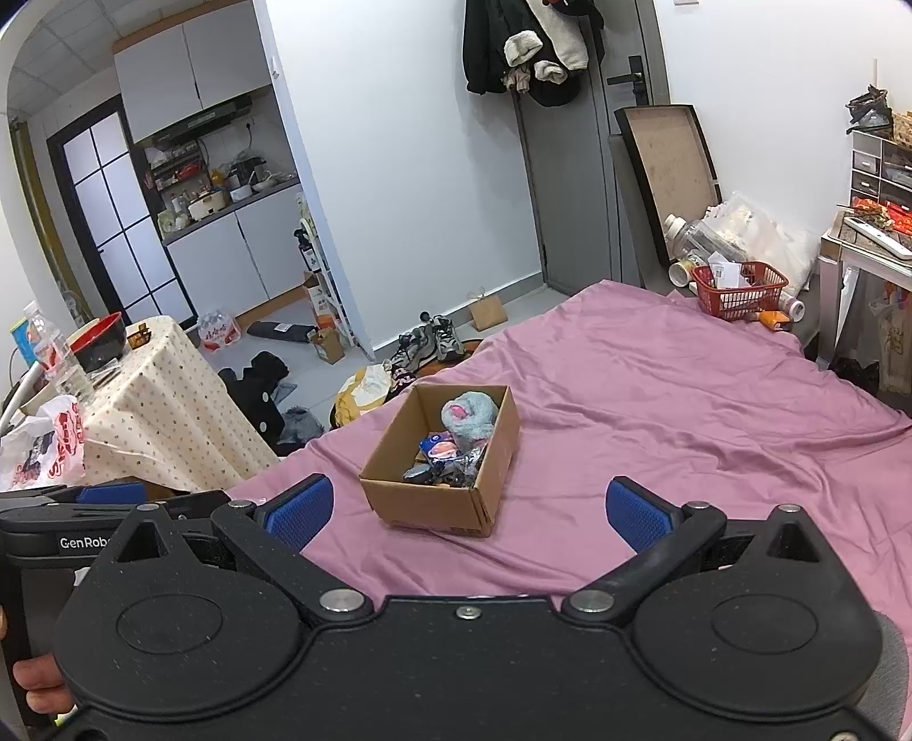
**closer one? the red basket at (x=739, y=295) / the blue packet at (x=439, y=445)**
the blue packet

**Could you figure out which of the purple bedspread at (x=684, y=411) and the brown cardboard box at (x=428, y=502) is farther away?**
the purple bedspread

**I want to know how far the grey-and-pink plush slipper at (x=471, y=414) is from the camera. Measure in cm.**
57.6 cm

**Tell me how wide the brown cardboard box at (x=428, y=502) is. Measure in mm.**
178 mm

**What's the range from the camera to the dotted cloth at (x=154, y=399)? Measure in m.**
0.603 m

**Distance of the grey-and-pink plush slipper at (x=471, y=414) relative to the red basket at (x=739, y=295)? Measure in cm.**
59.9 cm

